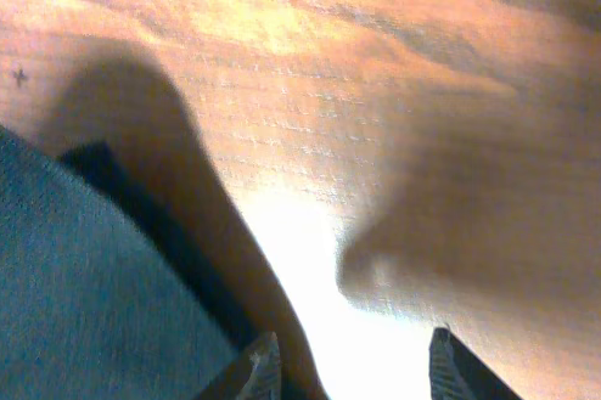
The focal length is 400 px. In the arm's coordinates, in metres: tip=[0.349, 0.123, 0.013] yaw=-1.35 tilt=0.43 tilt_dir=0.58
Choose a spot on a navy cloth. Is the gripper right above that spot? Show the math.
Navy cloth: pixel (100, 347)
Going straight down, the gripper lands at: (366, 326)
Error right in the image ≈ -0.094 m
Error up in the image ≈ -0.012 m
Image right, in the arm's axes = (cos(yaw), sin(yaw)) = (cos(-1.35), sin(-1.35)) = (0.219, -0.976)
Image up, in the arm's axes = (-sin(yaw), cos(yaw)) = (0.976, 0.219)
Move = error right × image right + error up × image up = -0.094 × (0.219, -0.976) + (-0.012) × (0.976, 0.219) = (-0.032, 0.089) m
New position = tip + move = (0.349, 0.123) + (-0.032, 0.089) = (0.317, 0.212) m
Length of the move = √((-0.032)² + 0.089²) = 0.095 m
Lined up (within 0.02 m)? 0.095 ≥ 0.02, so no
